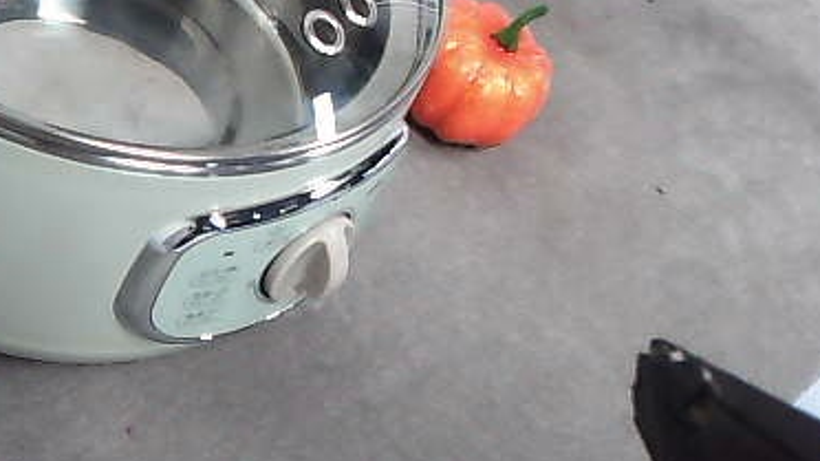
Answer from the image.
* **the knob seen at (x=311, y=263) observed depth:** 14 inches.
